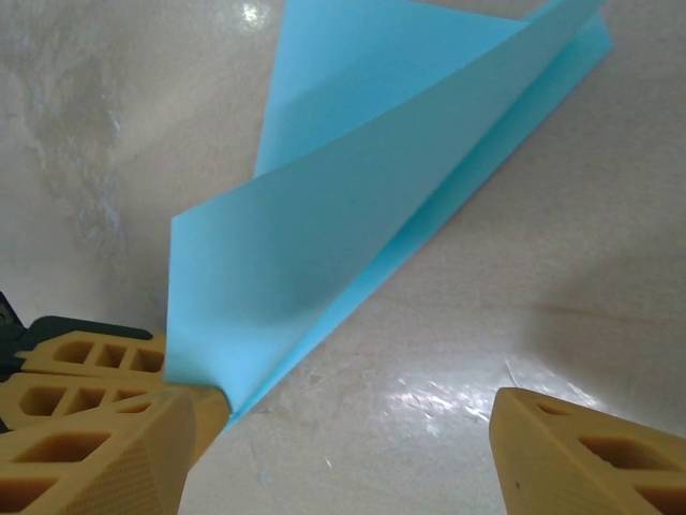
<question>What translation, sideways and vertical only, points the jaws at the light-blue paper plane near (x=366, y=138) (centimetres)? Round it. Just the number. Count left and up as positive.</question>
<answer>[+0, +5]</answer>
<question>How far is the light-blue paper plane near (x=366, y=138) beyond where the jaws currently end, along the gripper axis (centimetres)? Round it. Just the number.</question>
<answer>3</answer>
